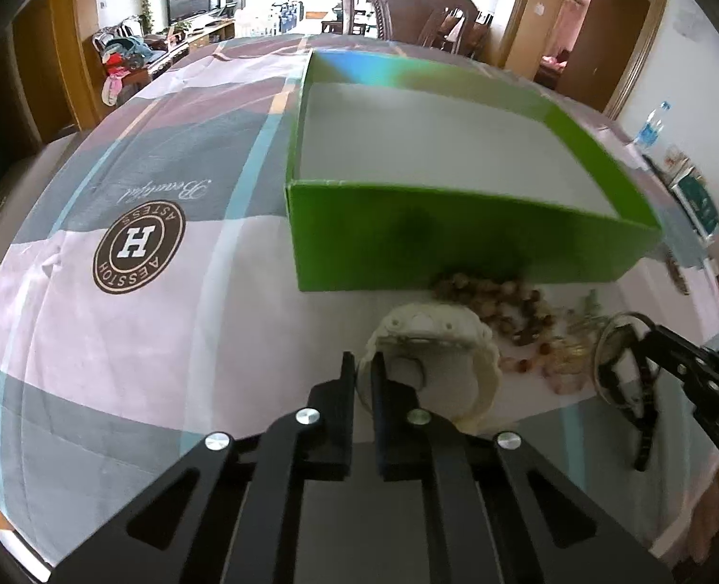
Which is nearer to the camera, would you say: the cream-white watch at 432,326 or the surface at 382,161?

cream-white watch at 432,326

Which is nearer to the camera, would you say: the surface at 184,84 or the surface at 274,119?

surface at 274,119

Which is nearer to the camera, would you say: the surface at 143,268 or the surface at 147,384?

surface at 147,384

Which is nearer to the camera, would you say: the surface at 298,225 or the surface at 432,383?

surface at 298,225

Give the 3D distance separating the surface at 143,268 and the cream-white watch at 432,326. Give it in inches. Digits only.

6.9

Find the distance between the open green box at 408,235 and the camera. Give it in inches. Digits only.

4.8

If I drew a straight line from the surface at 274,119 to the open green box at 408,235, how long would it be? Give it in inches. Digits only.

8.7

